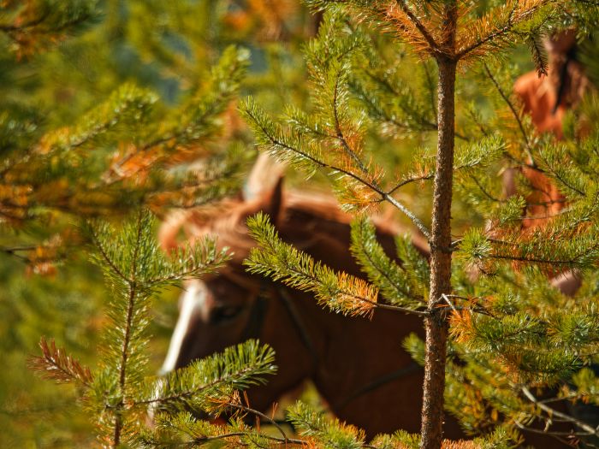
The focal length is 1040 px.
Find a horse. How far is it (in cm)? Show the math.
Position in the image: (299, 320)
Opposite edges: (178, 217), (460, 435)
Span in the image = sqrt((460 - 178)**2 + (435 - 217)**2) = 356 px
Actual span ~ 82.1 cm
Depth = focal length * actual span / span in the image = 1040 * 82.1 / 356 = 239.8 cm
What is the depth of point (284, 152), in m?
1.654
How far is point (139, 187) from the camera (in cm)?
207.1
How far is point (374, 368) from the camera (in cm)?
239.7
